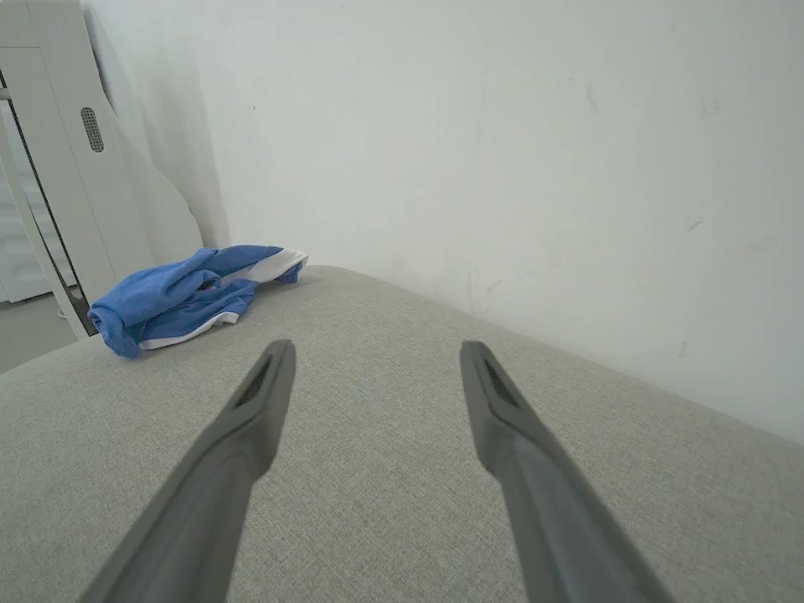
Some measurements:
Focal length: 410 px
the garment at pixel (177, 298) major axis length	25.3 cm
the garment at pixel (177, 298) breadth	7.3 cm
